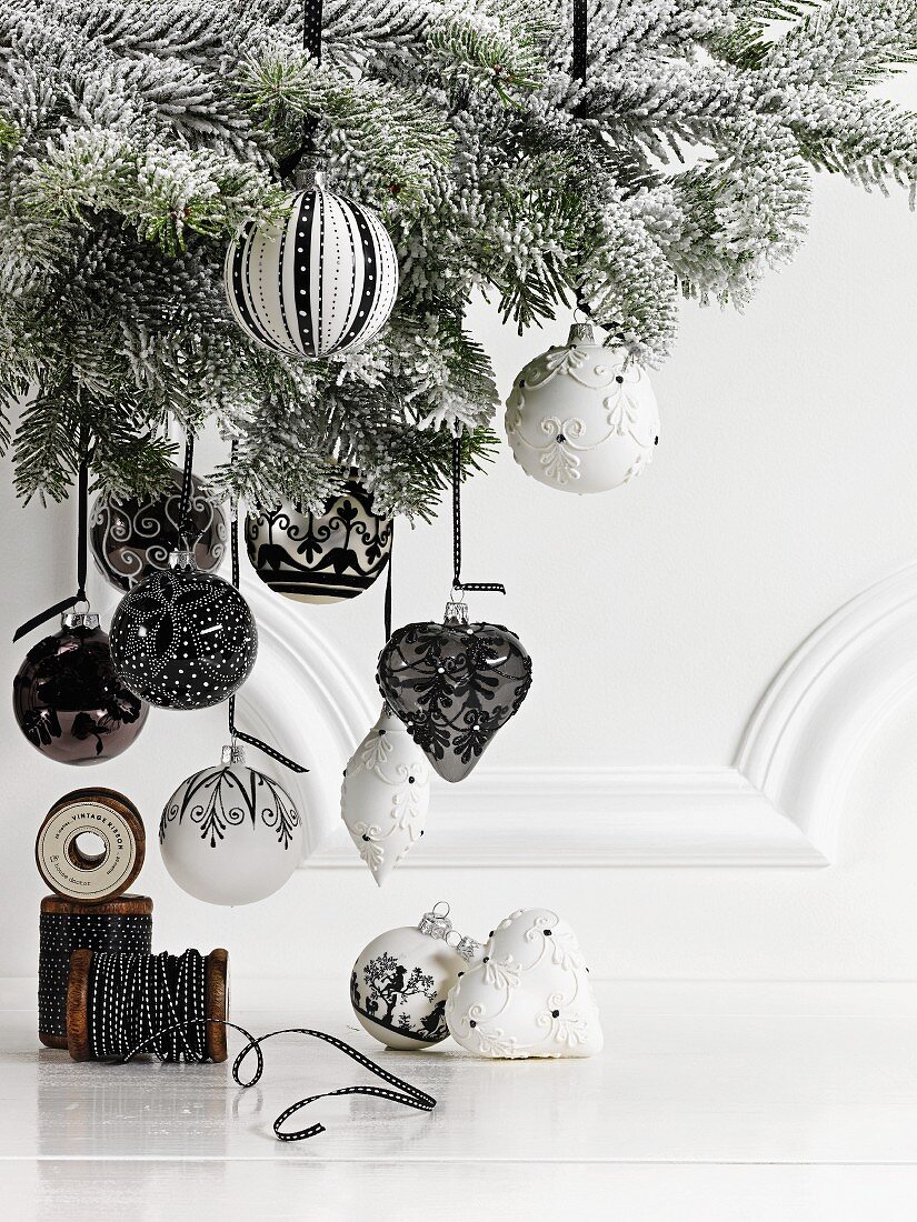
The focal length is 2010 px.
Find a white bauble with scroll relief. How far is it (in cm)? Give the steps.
Position in the image: (386, 795)
Endpoints: (379, 884), (391, 712)
Size in the image = √((391 − 379)² + (884 − 712)²) = 172 px
True size ≈ 9.5 cm
Depth = focal length × true size ÷ size in the image = 2010 × 9.5 ÷ 172 = 111.0 cm
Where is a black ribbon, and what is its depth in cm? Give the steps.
Position in the image: (232, 698)
Endpoints: (232, 443), (267, 754)
Size in the image = √((267 − 232)² + (754 − 443)²) = 313 px
True size ≈ 18.1 cm
Depth = focal length × true size ÷ size in the image = 2010 × 18.1 ÷ 313 = 116.2 cm
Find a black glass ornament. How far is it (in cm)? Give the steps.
Position in the image: (454, 685)
Endpoints: (451, 780), (456, 602)
Size in the image = √((456 − 451)² + (780 − 602)²) = 178 px
True size ≈ 8.8 cm
Depth = focal length × true size ÷ size in the image = 2010 × 8.8 ÷ 178 = 99.4 cm
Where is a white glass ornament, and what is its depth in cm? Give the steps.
Position in the image: (312, 277)
Endpoints: (236, 320), (386, 232)
Size in the image = √((386 − 236)² + (320 − 232)²) = 174 px
True size ≈ 6.8 cm
Depth = focal length × true size ÷ size in the image = 2010 × 6.8 ÷ 174 = 78.6 cm
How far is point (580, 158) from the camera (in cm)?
82.7
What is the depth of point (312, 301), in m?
0.790
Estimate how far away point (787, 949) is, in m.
1.409
